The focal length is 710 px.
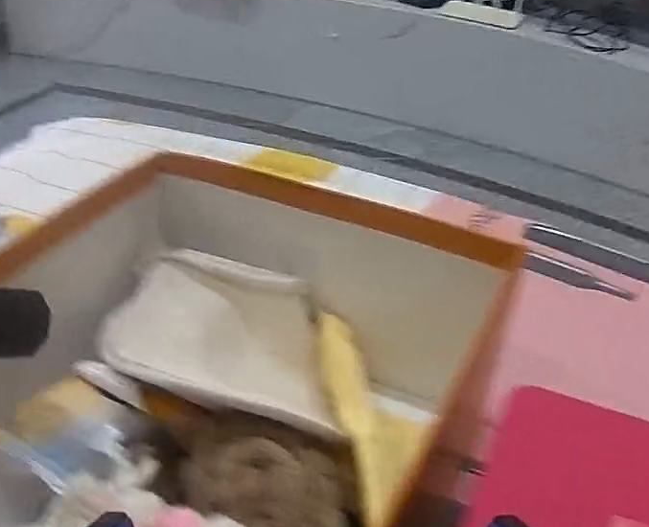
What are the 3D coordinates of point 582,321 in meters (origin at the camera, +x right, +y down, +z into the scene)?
(0.175, 0.036, 0.466)

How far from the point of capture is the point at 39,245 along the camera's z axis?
327 mm

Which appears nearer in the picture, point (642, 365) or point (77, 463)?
point (77, 463)

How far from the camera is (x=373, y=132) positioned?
175.5 centimetres

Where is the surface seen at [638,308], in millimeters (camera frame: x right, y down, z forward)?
(226, 27, 484)

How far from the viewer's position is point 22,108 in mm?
1864

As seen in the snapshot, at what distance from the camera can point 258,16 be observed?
1.847m

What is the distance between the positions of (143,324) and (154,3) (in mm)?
1838

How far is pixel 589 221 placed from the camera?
4.752 feet

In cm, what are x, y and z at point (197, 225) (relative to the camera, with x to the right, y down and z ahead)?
(-7.2, -2.2, 40.5)

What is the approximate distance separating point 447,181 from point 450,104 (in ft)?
0.905

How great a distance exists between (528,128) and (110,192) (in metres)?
1.448

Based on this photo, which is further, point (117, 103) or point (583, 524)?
point (117, 103)

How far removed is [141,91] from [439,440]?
1898 millimetres

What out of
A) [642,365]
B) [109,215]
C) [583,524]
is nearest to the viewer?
[583,524]

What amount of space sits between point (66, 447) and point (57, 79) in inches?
80.04

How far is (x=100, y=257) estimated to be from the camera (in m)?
0.369

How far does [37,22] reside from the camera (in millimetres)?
2205

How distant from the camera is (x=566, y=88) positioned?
61.54 inches

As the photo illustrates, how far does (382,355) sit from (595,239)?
3.707ft

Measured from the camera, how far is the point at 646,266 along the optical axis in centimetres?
52.7

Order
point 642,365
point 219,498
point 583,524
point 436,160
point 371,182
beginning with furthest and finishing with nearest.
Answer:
point 436,160 → point 371,182 → point 642,365 → point 219,498 → point 583,524

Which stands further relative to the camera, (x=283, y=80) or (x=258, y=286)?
(x=283, y=80)
